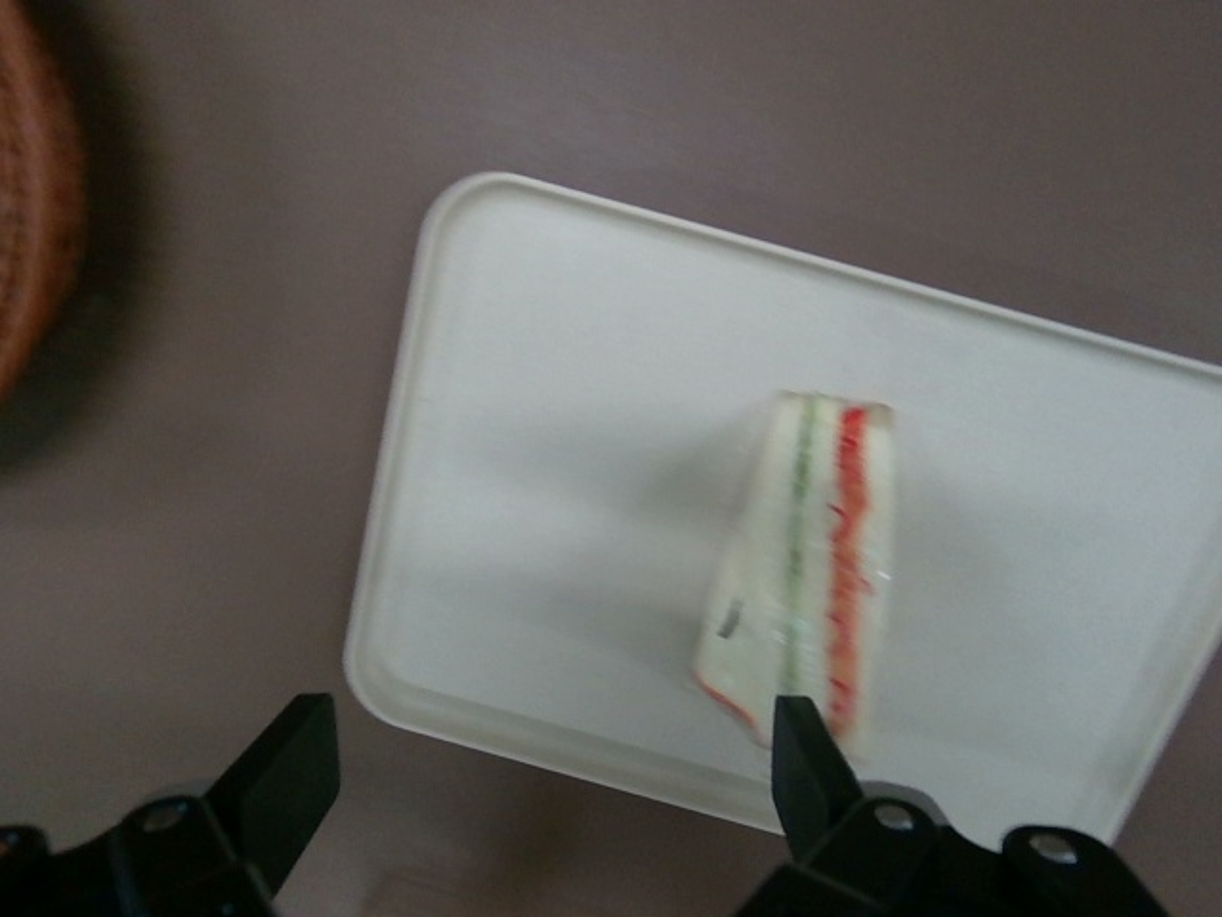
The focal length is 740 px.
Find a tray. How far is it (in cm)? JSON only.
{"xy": [554, 459], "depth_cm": 33.8}
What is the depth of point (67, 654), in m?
0.389
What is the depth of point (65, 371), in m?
0.350
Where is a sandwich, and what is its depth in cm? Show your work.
Location: (812, 572)
Endpoints: (766, 739), (841, 400)
Size in pixels = sqrt((841 - 766)**2 + (739 - 400)**2) = 347 px
Physical size ~ 14.3 cm
Distance from the camera = focal length * physical size / size in pixels = 740 * 14.3 / 347 = 30.5 cm
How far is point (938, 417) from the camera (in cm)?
31.8
